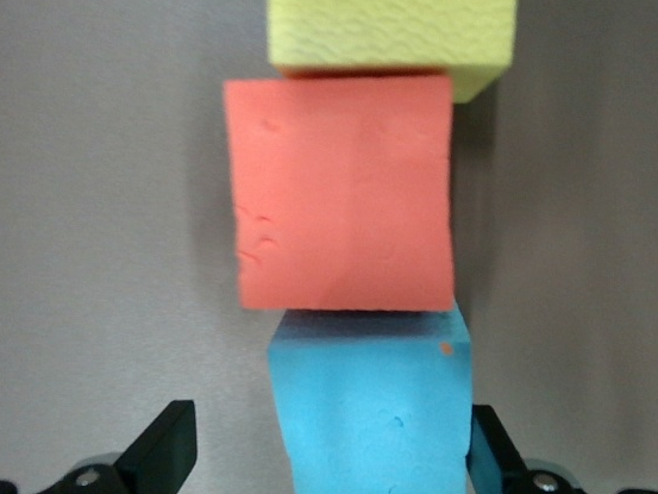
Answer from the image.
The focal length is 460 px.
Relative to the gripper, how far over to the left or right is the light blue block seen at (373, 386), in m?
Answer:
0.014 meters right
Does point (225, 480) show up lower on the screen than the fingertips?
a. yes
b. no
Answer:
a
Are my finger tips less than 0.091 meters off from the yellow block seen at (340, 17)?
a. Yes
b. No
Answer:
b
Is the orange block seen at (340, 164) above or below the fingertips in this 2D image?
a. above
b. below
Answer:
a
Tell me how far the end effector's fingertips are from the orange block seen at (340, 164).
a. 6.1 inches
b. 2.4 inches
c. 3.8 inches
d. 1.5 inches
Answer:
c
